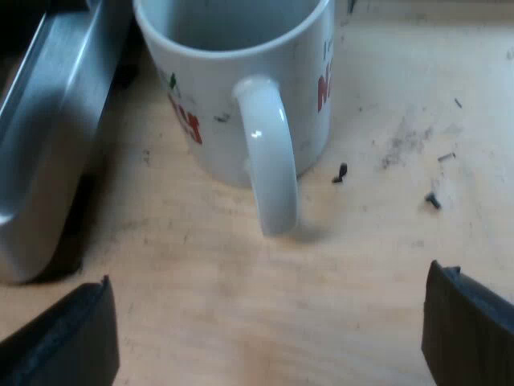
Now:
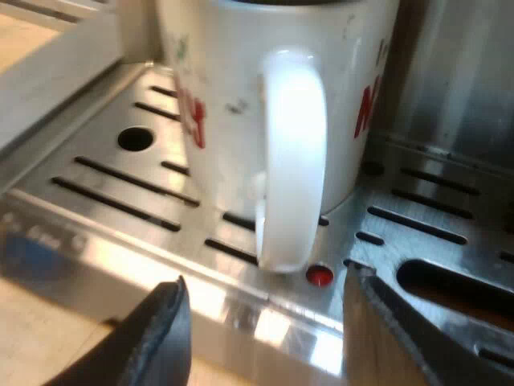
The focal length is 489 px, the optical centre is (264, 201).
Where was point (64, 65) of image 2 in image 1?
out of view
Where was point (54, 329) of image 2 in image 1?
out of view
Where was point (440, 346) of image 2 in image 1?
on the gripper
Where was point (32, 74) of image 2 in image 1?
out of view
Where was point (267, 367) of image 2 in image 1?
out of view
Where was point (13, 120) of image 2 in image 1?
out of view
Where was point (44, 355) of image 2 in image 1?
out of view
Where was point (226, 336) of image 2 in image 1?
out of view
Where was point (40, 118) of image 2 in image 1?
out of view
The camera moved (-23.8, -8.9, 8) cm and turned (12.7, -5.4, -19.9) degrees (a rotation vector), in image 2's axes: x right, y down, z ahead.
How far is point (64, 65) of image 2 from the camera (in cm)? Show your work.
Same point in image 1: out of view, so can't triangulate
Depth: about 30.2 cm
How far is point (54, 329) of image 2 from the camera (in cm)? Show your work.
Same point in image 1: out of view, so can't triangulate
Depth: about 23.2 cm
